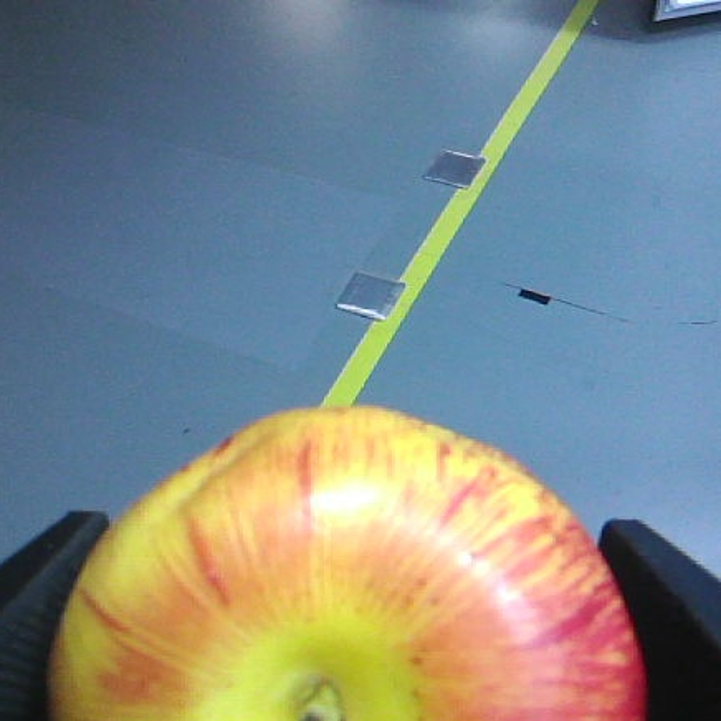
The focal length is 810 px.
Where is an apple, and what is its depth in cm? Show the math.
Position in the image: (351, 604)
Opposite edges: (70, 600), (620, 600)
Size in the image = 620 − 70 = 550 px
True size ≈ 6.6 cm
Depth = focal length × true size ÷ size in the image = 810 × 6.6 ÷ 550 = 9.7 cm
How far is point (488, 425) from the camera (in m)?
1.483
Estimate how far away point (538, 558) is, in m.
0.095
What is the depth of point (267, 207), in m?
1.930
